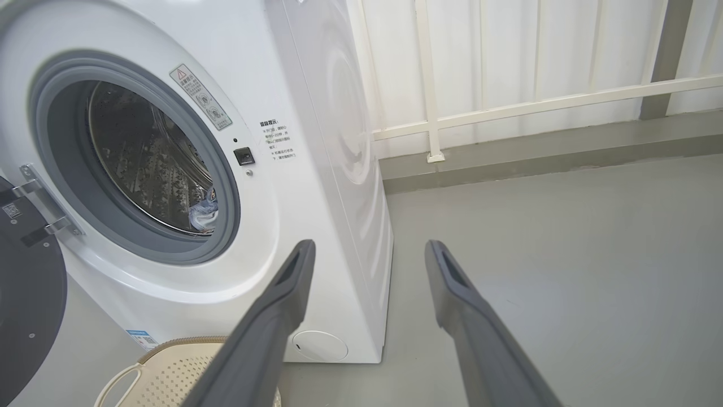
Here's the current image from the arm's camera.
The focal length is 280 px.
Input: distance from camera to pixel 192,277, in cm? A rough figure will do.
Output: I'd say 50 cm.
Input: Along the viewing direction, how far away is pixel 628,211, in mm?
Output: It's 721 mm away.
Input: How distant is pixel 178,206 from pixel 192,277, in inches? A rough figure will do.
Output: The distance is about 6 in.
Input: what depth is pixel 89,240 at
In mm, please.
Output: Around 491 mm.
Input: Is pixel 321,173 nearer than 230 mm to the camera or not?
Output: No.
